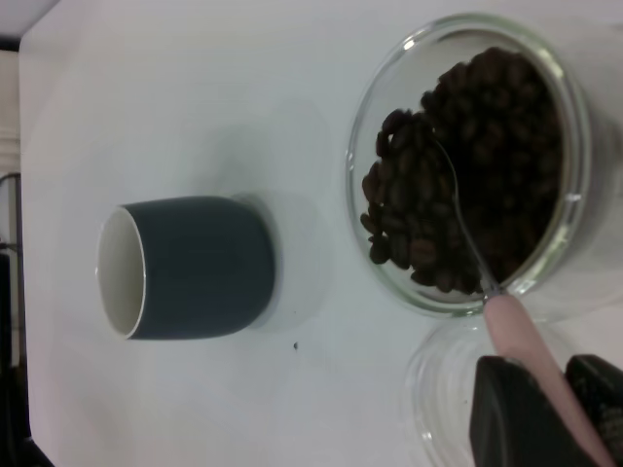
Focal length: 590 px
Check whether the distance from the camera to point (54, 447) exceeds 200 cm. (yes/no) No
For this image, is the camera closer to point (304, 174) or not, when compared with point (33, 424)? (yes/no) Yes
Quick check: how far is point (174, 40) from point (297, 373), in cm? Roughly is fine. 29
